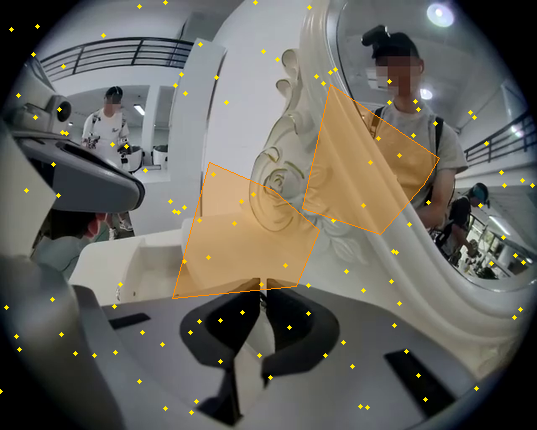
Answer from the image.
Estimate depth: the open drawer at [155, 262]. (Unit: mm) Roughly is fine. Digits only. 175
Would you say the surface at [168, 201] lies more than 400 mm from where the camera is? Yes
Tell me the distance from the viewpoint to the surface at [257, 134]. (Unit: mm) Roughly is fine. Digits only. 344
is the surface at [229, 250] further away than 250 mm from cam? No
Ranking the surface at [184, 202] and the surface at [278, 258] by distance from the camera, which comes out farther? surface at [184, 202]
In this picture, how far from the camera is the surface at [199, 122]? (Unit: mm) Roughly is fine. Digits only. 734
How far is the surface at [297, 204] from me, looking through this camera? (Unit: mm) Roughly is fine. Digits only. 163
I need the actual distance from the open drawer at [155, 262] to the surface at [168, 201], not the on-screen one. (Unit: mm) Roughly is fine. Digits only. 892
